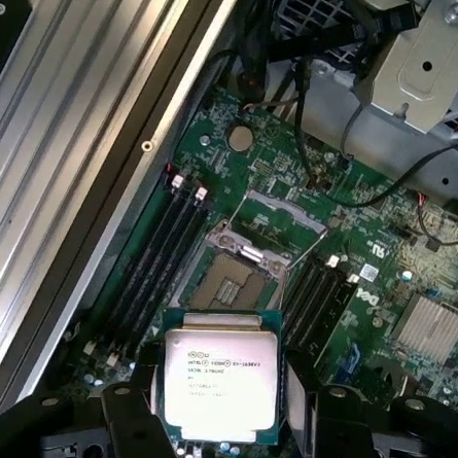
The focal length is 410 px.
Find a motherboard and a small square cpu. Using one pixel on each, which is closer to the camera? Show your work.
Motherboard: pixel (386, 308), depth ≈ 33.2 cm
Small square cpu: pixel (219, 395), depth ≈ 13.8 cm
Depths: 13.8 < 33.2
Closer to the camera: small square cpu
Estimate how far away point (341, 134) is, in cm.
34.1
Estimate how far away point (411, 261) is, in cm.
33.0
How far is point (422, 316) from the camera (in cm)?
32.1
